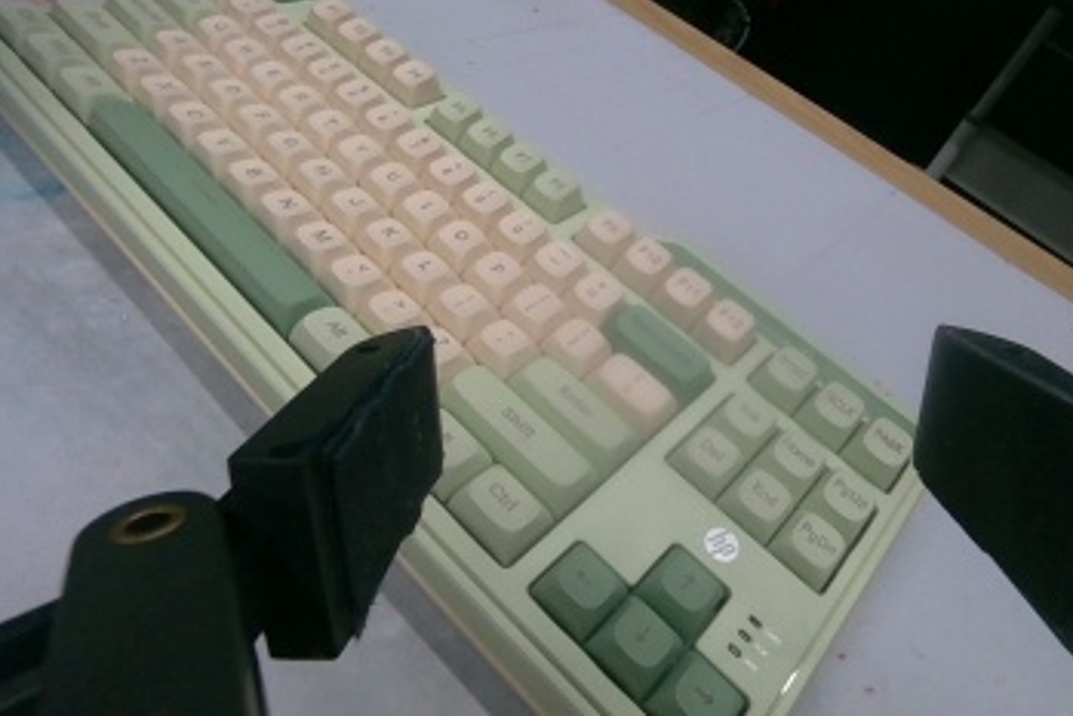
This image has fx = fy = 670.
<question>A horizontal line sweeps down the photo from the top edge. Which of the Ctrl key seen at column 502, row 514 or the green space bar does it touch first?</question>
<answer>the green space bar</answer>
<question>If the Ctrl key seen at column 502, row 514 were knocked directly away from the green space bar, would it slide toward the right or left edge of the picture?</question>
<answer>right</answer>
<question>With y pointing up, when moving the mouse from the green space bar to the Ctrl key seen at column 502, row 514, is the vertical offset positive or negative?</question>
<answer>negative</answer>
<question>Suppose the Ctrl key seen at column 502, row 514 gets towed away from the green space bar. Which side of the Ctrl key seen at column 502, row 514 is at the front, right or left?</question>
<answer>right</answer>
